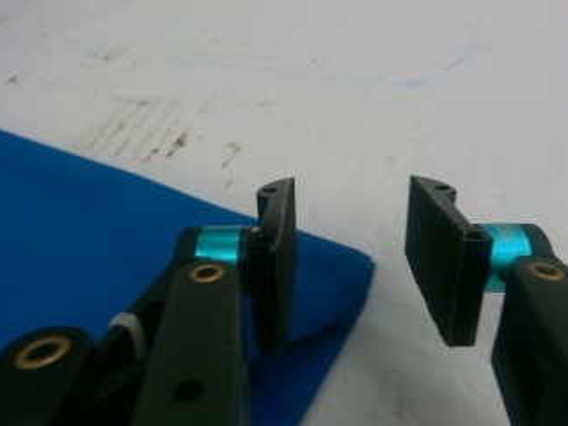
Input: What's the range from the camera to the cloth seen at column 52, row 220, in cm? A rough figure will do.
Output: 18 cm
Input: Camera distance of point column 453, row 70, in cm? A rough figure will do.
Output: 18 cm
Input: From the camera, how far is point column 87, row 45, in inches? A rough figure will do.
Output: 12 in
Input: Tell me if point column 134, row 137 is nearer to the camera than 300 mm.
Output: Yes
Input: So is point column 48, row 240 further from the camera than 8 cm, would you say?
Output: Yes
